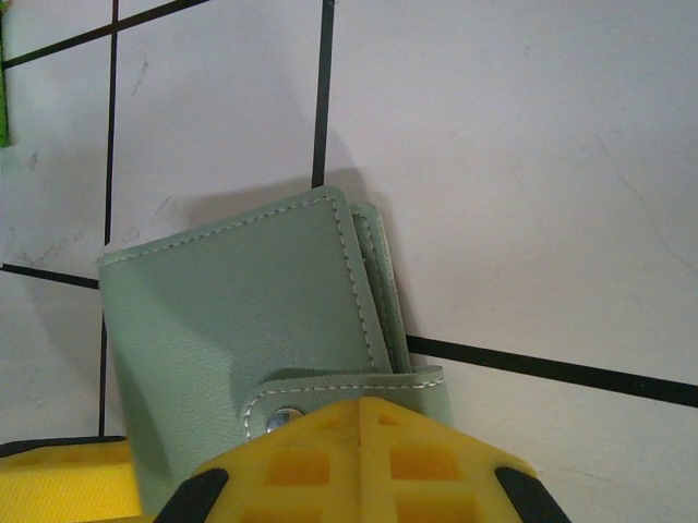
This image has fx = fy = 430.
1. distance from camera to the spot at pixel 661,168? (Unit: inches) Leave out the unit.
3.0
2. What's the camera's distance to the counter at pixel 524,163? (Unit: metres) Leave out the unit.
0.089
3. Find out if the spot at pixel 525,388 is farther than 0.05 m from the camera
Yes
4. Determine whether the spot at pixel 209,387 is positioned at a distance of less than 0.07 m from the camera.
No
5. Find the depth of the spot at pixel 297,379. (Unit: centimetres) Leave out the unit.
9.6
